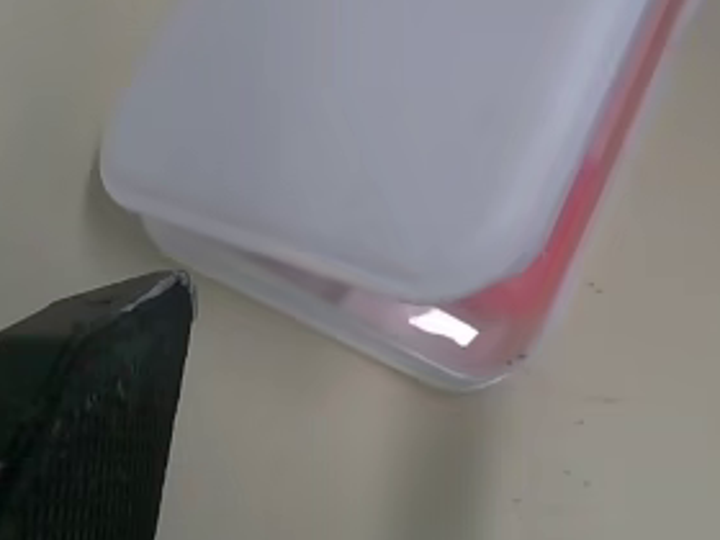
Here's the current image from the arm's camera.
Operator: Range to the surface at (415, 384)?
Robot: 0.219 metres
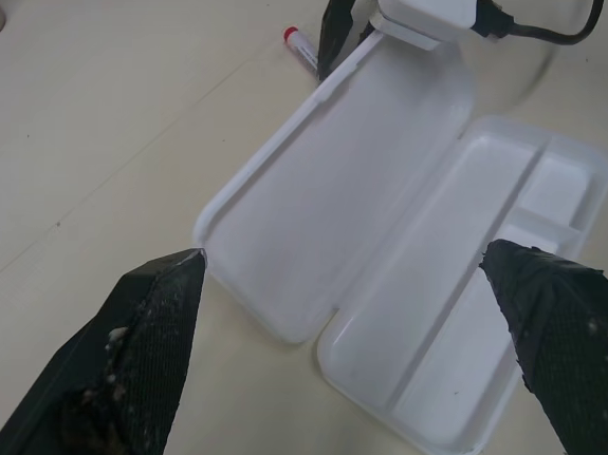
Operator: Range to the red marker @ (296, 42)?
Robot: 0.374 metres
